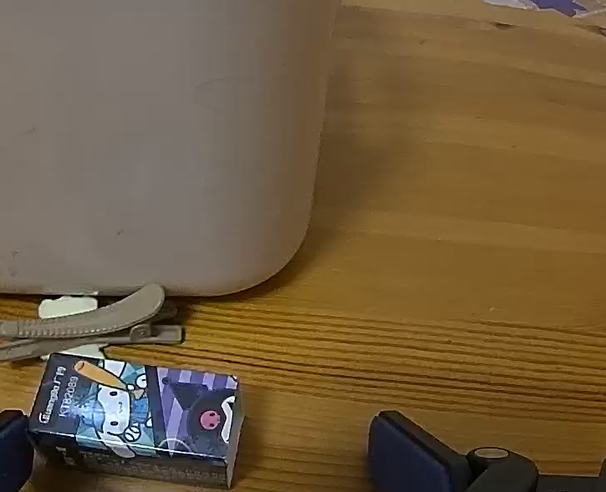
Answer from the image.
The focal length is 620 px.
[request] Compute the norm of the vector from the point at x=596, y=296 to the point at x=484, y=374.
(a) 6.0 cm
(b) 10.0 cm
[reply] a
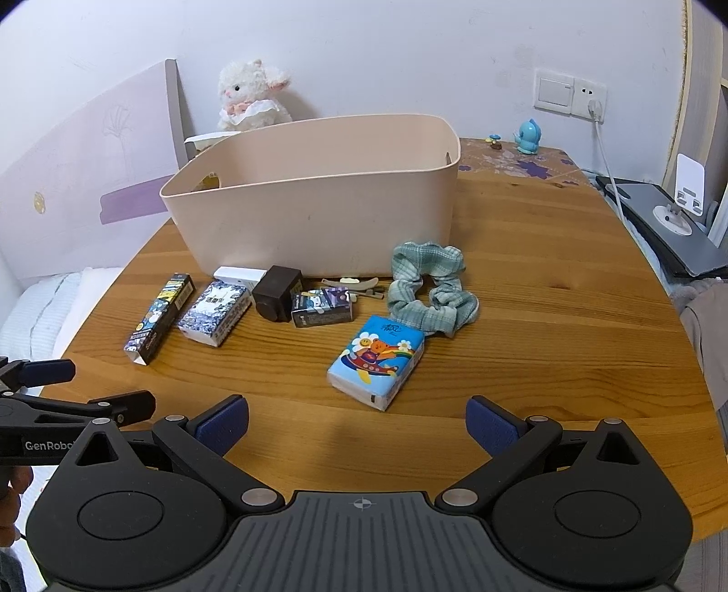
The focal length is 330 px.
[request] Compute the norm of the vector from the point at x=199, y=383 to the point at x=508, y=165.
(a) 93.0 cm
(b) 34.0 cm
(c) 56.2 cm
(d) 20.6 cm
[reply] c
